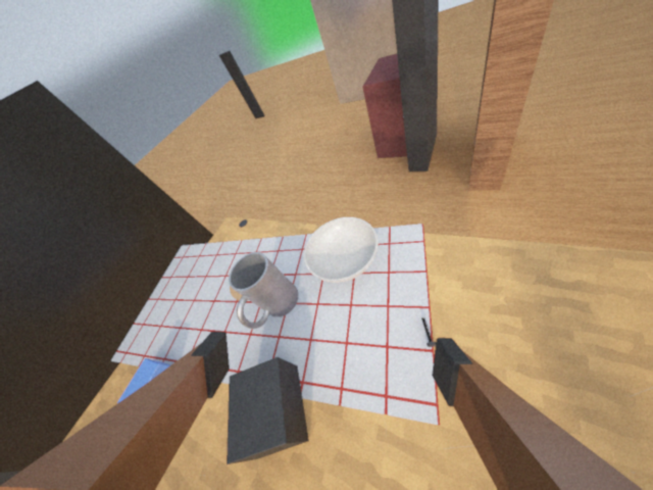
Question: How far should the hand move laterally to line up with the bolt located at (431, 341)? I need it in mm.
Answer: 128 mm to the right or so.

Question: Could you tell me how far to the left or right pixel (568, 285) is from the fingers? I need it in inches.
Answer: Should be 11.8 in to the right.

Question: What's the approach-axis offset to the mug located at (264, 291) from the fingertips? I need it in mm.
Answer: 231 mm more.

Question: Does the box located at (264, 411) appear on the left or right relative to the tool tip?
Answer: From what I can see, left.

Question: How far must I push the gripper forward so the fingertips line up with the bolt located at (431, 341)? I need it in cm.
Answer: 18.2 cm more.

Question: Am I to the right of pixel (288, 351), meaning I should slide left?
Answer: yep

